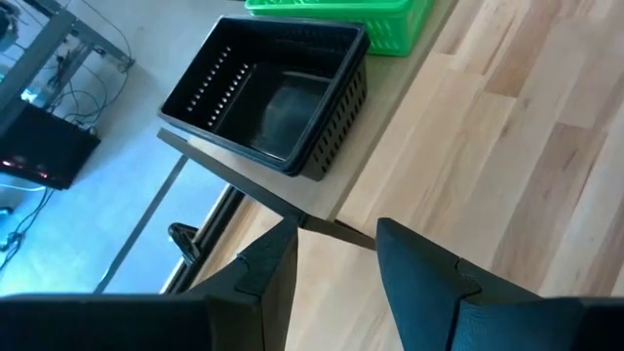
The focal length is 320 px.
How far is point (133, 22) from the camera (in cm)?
298.0
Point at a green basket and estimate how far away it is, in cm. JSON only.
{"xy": [393, 19], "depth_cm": 22.3}
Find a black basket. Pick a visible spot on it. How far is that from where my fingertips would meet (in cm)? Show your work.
Where the fingertips would meet: at (343, 233), depth ≈ 11.0 cm
Black basket: at (267, 97), depth ≈ 30.4 cm
Ahead = object depth - fingertip depth = 30.4 - 11.0 = 19.4 cm
Right of the fingertips ≈ -5.5 cm
Down from the fingertips ≈ -9.7 cm
Total distance = √(ahead² + right² + down²) = √(19.4² + (-5.5)² + (-9.7)²) = 22.4 cm
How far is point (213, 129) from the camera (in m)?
0.31
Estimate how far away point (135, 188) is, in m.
2.07
